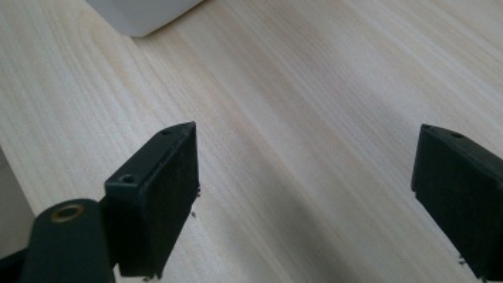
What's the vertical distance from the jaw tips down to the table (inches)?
To bring its tips level with the table, the hand must descend 1.4 inches.
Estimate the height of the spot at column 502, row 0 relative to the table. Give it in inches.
The spot at column 502, row 0 is 0.0 inches above the table.
